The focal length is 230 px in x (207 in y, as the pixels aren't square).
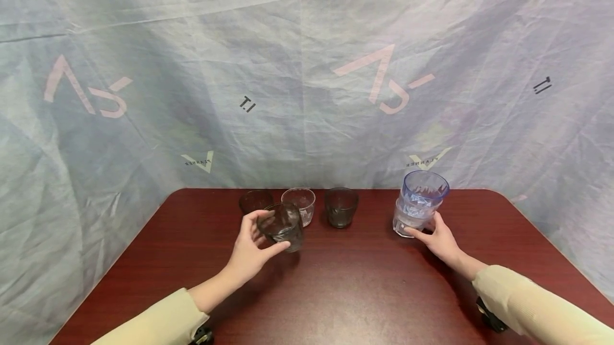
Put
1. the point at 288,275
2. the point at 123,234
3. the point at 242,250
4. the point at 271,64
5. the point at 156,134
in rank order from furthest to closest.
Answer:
the point at 156,134 > the point at 123,234 > the point at 288,275 > the point at 271,64 > the point at 242,250

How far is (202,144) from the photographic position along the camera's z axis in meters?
0.604

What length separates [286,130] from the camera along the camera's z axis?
0.538m

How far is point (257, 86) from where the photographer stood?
0.474 m

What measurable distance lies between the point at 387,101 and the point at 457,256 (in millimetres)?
366

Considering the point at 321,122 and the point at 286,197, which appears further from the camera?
the point at 286,197

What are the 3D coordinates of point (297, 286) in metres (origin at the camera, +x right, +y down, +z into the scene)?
(-0.018, 0.256, 0.458)

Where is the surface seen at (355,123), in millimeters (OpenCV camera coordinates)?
(112, -123, 512)

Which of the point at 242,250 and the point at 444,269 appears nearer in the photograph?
the point at 242,250

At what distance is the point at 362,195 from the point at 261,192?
0.301 m

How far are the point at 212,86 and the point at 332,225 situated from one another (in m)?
0.446

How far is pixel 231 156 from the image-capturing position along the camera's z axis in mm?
615

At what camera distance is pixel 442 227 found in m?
0.492

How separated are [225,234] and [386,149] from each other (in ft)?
1.643

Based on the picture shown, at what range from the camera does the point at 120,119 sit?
0.524 metres

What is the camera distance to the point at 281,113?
0.508 meters

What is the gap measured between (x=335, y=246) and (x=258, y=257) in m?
0.222

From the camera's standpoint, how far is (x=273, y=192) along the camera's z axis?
590 mm

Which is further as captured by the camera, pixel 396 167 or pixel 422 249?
pixel 396 167

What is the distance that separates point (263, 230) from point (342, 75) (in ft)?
1.213

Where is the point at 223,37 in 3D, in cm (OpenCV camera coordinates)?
(-15.3, -27.6, 41.8)

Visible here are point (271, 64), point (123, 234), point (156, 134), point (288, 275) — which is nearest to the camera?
point (271, 64)

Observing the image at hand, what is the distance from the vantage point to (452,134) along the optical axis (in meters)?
0.557
